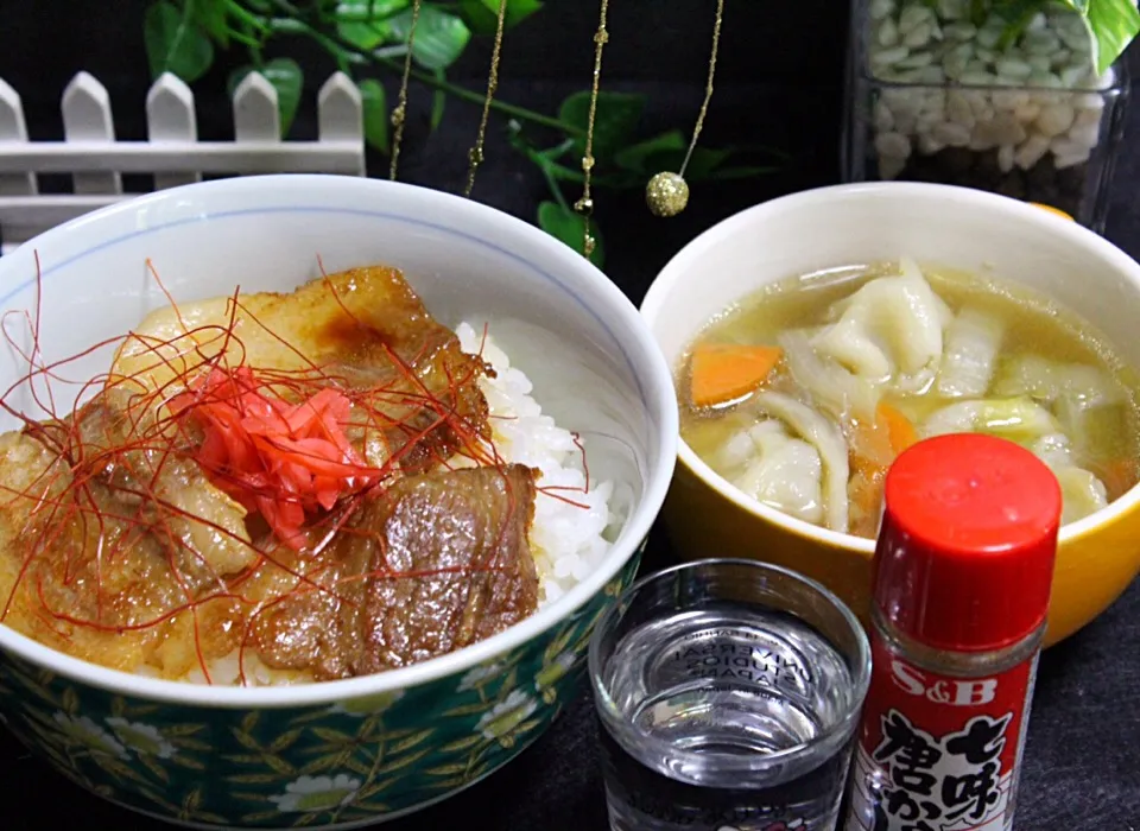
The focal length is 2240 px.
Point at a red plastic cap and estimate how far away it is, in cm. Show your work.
Pixel: (967, 543)
Endpoints: (952, 649), (981, 436)
Size in pixels = sqrt((981 - 952)**2 + (649 - 436)**2) = 215 px
Physical size ~ 4.1 cm
Distance from the camera = focal length * physical size / size in pixels = 2240 * 4.1 / 215 = 42.7 cm
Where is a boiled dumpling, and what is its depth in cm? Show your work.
Pixel: (890, 330)
Endpoints: (837, 361), (942, 300)
Size in pixels = sqrt((942 - 837)**2 + (361 - 300)**2) = 121 px
Physical size ~ 3.0 cm
Distance from the camera = focal length * physical size / size in pixels = 2240 * 3.0 / 121 = 55.5 cm
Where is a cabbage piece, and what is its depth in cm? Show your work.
Pixel: (993, 419)
Endpoints: (926, 419), (1056, 420)
Size in pixels = sqrt((1056 - 926)**2 + (420 - 419)**2) = 130 px
Physical size ~ 3.1 cm
Distance from the camera = focal length * physical size / size in pixels = 2240 * 3.1 / 130 = 53.4 cm
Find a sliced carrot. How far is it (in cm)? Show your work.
Pixel: (729, 370)
Endpoints: (691, 384), (783, 353)
Size in pixels = sqrt((783 - 691)**2 + (384 - 353)**2) = 97 px
Physical size ~ 2.4 cm
Distance from the camera = focal length * physical size / size in pixels = 2240 * 2.4 / 97 = 55.4 cm
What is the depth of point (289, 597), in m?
0.476
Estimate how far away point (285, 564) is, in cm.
48.4
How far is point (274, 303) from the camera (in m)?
0.545
